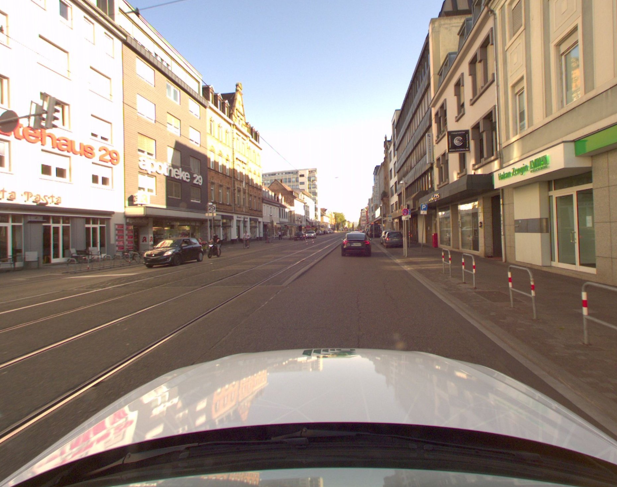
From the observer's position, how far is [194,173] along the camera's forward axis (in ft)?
112

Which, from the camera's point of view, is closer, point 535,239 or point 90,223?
point 535,239

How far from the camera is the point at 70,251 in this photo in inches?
775

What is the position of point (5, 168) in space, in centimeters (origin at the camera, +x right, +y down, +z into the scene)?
(-1480, -366, 1644)

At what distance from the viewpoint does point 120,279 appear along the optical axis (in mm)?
11803

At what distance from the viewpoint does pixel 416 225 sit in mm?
34446

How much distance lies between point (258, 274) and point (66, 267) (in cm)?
1319

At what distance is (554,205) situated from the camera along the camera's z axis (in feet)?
33.5

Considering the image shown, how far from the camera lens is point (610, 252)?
24.7 ft

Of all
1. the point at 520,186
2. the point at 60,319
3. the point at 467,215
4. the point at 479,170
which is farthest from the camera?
the point at 467,215

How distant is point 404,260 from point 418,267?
326 centimetres

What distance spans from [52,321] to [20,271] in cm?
1398

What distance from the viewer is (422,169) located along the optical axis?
2910 cm

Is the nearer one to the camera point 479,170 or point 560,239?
point 560,239

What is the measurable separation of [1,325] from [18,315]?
35.7 inches

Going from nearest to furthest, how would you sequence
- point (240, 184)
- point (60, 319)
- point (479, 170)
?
point (60, 319) → point (479, 170) → point (240, 184)

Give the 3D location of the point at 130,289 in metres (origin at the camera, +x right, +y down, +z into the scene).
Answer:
(-5.08, 1.29, 9.63)

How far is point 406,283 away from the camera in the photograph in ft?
31.4

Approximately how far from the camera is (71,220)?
19.9 m

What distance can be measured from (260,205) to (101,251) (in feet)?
116

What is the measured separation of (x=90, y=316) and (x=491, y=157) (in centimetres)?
1525

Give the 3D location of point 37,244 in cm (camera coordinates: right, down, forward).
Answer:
(-1429, -1, 1788)

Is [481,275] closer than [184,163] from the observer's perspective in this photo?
Yes
